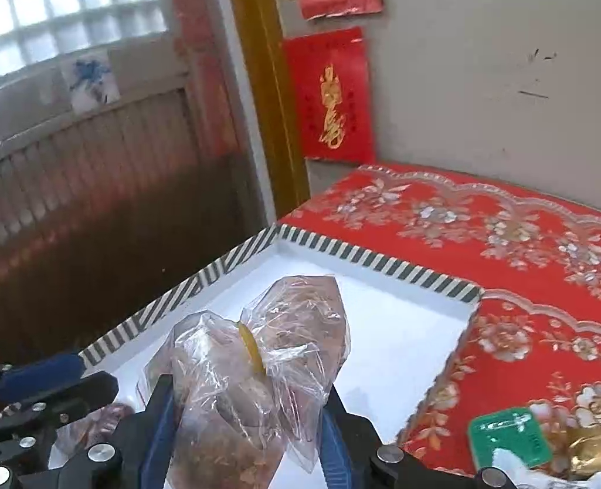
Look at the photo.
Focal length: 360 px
what is distance of the green packet to the camera
Answer in mm. Return JSON.
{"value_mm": 169}
Depth estimate for the tray near x=400, y=339, please. Answer in mm. Return JSON.
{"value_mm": 269}
Calculate the distance from the point at x=281, y=399 to the point at x=367, y=188. Answer in mm. Return JSON.
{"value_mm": 481}
